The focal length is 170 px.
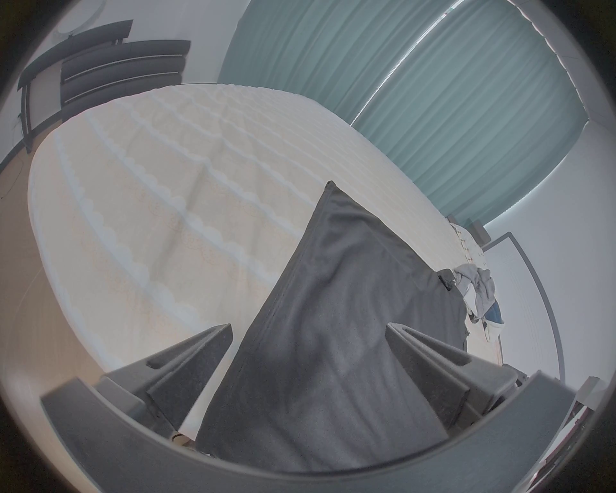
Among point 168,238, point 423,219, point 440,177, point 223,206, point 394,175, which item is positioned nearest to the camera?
point 168,238

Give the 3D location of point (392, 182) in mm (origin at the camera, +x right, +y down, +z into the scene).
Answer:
(381, -284, 666)

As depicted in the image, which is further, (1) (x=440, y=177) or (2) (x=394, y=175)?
(1) (x=440, y=177)

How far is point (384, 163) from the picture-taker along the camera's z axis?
83.4 cm

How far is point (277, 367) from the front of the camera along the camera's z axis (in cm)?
12.3

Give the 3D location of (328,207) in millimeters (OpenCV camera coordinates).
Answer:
(35, -65, 274)

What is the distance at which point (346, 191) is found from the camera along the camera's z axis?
14.05 inches

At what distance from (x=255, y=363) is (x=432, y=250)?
624 mm

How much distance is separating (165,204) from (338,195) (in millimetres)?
277

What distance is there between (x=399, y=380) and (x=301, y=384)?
15.4 centimetres

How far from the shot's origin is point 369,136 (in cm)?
127.0

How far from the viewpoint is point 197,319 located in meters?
0.115

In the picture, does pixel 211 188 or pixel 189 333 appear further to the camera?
pixel 211 188

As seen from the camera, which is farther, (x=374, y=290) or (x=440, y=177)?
(x=440, y=177)

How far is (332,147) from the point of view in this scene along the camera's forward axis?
1.602ft

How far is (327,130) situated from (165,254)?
70.3 centimetres

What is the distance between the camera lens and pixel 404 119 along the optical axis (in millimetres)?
1057

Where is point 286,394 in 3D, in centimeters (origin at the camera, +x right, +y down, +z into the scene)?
(-1.8, 12.9, 11.3)

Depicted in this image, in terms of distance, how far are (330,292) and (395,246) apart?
22.1 cm

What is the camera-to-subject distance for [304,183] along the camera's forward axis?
11.41 inches

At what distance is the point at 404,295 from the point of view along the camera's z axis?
0.866ft

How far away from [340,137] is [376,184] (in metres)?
0.304

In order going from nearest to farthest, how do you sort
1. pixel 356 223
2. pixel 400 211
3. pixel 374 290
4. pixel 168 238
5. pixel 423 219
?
pixel 168 238 → pixel 374 290 → pixel 356 223 → pixel 400 211 → pixel 423 219
